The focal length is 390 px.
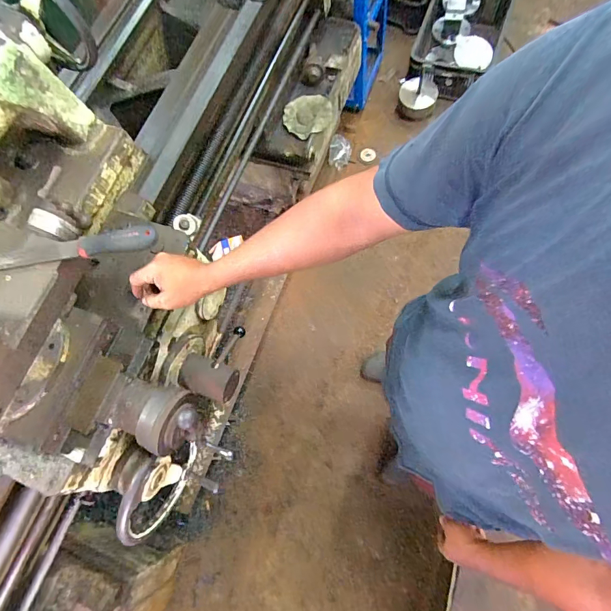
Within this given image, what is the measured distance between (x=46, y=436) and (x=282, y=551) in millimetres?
1088

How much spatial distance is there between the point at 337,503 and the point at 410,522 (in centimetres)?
26.5

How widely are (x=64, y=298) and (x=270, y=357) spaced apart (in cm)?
102.6

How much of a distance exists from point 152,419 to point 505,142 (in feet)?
1.885

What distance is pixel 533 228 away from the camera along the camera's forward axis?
26.7cm

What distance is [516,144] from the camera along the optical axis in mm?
271

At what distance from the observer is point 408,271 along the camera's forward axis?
1570mm

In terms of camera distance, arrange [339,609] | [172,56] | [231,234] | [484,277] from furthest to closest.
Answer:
[231,234], [339,609], [172,56], [484,277]

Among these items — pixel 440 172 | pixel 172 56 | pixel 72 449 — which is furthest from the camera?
pixel 172 56

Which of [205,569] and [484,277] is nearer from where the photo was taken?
[484,277]

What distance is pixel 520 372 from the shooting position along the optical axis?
29.0cm

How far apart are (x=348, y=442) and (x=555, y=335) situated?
4.323 feet

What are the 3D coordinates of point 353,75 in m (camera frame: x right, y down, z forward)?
(0.167, -0.802, 1.375)

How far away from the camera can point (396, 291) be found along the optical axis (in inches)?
62.23

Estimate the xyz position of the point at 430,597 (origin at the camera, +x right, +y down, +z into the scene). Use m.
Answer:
(0.423, 0.986, 1.329)

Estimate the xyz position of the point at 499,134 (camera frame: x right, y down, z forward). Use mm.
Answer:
(140, -123, 284)

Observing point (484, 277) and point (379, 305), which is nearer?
point (484, 277)

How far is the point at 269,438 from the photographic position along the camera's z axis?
1.482 metres

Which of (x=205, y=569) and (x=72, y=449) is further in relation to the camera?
(x=205, y=569)

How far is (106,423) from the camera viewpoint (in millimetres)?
624

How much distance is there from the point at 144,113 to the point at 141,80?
10.4cm

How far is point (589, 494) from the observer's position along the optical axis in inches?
9.98

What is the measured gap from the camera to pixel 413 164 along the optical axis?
0.372 m
